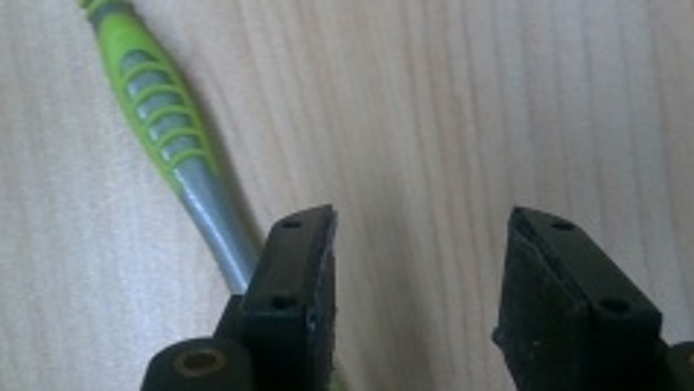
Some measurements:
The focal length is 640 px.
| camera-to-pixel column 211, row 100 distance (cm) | 14.1 |
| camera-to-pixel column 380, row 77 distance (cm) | 14.2 |
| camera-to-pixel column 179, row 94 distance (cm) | 13.2 |
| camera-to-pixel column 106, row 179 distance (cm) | 14.0 |
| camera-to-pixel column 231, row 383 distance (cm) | 6.7 |
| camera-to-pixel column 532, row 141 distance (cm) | 14.2 |
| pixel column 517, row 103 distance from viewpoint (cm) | 14.2 |
